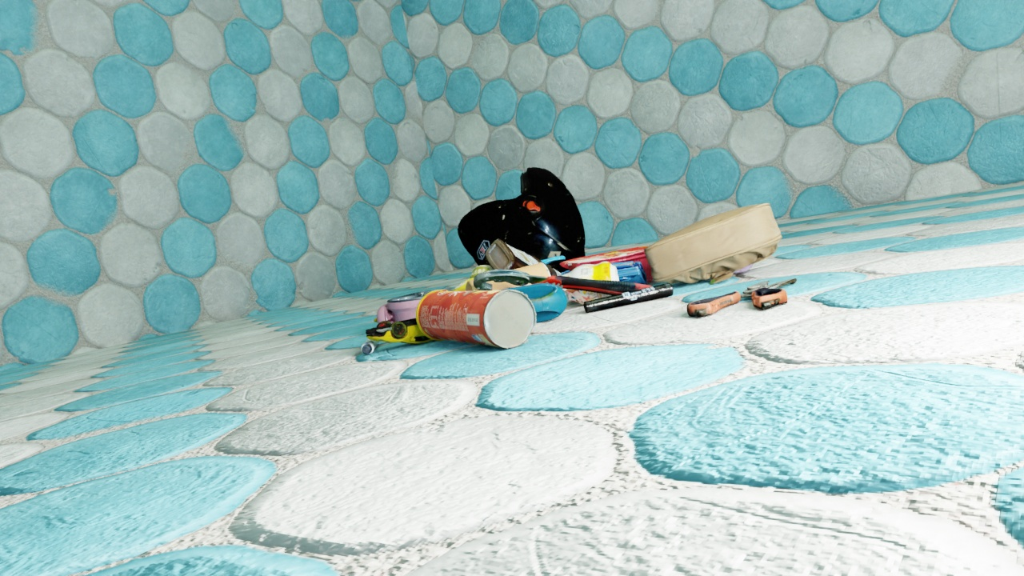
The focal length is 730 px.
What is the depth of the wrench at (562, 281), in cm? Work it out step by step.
Opposite edges: (473, 279), (650, 285)
True size parallel to the image plane ≈ 26.1 cm
Apparent size = √((650 − 473)² + (285 − 279)²) = 177 px
Depth = focal length × true size / apparent size = 730 × 26.1 / 177 = 107.6 cm
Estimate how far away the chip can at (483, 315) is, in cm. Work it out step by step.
Opposite edges: (416, 319), (535, 319)
True size parallel to the image plane ≈ 15.2 cm
Apparent size = 535 − 416 = 119 px
Depth = focal length × true size / apparent size = 730 × 15.2 / 119 = 93.2 cm
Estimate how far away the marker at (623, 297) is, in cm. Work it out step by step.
Opposite edges: (584, 308), (672, 288)
True size parallel to the image plane ≈ 13.0 cm
Apparent size = √((672 − 584)² + (308 − 288)²) = 90 px
Depth = focal length × true size / apparent size = 730 × 13.0 / 90 = 105.4 cm
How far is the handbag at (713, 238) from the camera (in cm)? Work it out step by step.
Opposite edges: (651, 272), (778, 226)
True size parallel to the image plane ≈ 21.2 cm
Apparent size = √((778 − 651)² + (272 − 226)²) = 135 px
Depth = focal length × true size / apparent size = 730 × 21.2 / 135 = 114.6 cm
